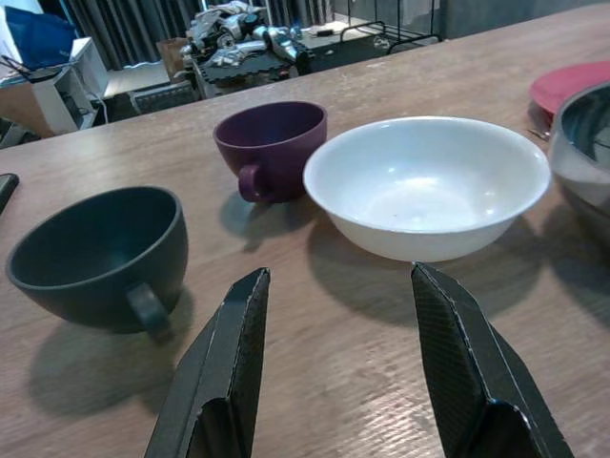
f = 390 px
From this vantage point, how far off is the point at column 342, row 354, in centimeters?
21 cm.

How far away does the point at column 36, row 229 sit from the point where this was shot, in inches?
9 in.

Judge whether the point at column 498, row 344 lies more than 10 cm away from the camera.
No.

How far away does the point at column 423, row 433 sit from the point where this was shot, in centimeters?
17 cm.

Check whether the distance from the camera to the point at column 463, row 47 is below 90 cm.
Yes.

